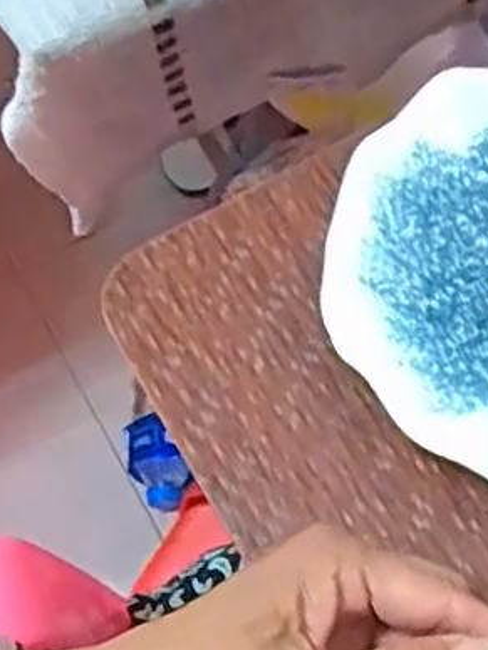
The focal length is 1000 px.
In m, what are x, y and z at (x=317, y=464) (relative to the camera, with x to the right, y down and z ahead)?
(0.028, 0.054, 0.378)

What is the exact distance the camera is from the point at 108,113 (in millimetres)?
548

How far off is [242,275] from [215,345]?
34 millimetres

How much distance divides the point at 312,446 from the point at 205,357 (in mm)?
57

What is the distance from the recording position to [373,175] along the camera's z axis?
387 millimetres

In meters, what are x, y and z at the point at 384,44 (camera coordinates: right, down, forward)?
(0.088, -0.172, 0.627)

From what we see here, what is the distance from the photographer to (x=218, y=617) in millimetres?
281

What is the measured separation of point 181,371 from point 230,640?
0.461ft

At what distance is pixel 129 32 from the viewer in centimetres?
51.0

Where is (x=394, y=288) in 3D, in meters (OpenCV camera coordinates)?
(0.056, -0.013, 0.369)

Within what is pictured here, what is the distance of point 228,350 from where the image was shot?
1.301ft

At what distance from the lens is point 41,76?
0.503m

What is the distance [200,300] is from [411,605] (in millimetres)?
167

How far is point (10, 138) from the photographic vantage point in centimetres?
52.0

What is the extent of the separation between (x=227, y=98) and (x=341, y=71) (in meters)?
0.074

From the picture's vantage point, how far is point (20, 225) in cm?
115.2

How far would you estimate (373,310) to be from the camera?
372 mm
